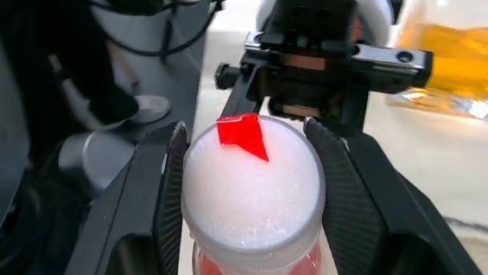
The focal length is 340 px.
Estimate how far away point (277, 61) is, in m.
0.152
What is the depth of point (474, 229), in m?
0.252
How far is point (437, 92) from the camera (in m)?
0.303
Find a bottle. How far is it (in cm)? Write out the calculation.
Position in the image: (251, 208)
Endpoints: (184, 217), (320, 215)
Apparent size = √((320 − 184)² + (217 − 215)²) = 136 px
Real size ≈ 3.3 cm
Depth = focal length × real size / apparent size = 340 × 3.3 / 136 = 8.2 cm
